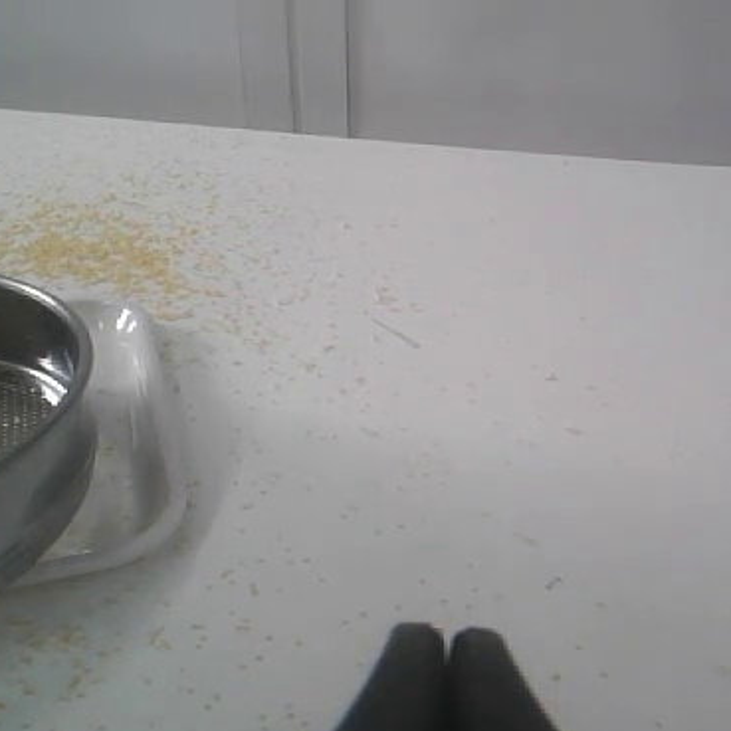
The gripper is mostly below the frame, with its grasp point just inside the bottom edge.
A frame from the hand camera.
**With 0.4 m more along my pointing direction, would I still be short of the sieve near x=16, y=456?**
no

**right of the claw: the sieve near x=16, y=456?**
no

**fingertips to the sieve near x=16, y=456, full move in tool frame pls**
left by 0.134 m; down by 0.044 m; forward by 0.190 m

